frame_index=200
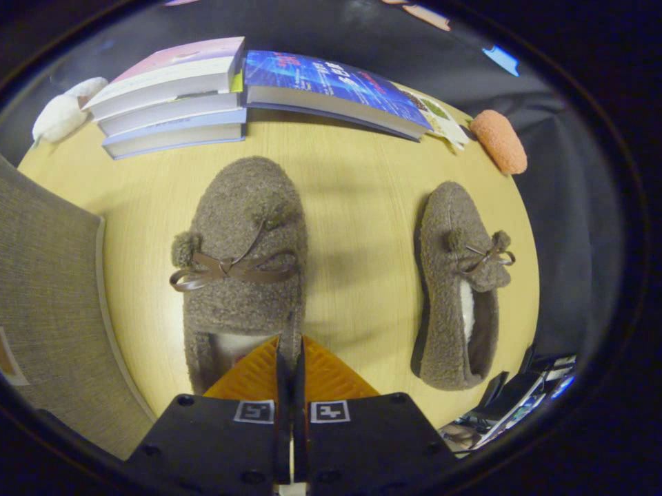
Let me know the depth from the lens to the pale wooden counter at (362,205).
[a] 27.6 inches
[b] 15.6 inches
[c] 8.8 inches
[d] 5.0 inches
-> c
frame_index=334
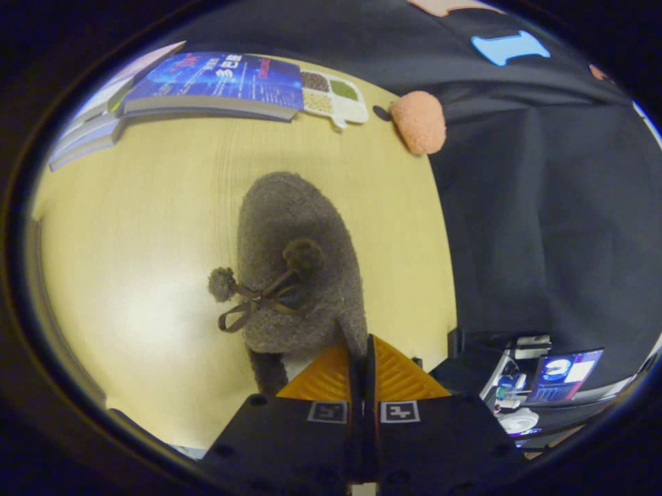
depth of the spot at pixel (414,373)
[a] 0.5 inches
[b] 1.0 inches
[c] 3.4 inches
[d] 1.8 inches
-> c
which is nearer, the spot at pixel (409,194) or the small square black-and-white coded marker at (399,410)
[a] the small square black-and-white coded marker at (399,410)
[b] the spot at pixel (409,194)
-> a
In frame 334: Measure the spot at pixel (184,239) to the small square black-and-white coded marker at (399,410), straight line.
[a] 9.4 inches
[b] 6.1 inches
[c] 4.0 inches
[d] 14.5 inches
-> a
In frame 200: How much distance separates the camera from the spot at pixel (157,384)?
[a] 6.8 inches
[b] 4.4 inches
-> b
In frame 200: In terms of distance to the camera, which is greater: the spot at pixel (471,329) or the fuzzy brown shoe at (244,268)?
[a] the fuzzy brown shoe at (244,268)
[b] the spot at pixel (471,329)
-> b
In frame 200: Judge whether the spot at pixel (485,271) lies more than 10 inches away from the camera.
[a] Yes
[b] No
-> b
